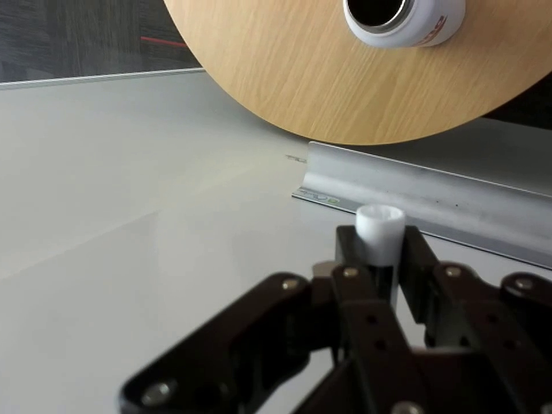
distance camera to the spot at pixel (x=127, y=162) ... 58 centimeters
real distance the spot at pixel (x=513, y=157) to the white marker near (x=380, y=230) ... 75 centimeters
the white marker near (x=380, y=230) z-depth ... 15 centimeters
range to the spot at pixel (x=380, y=289) ... 16 centimeters
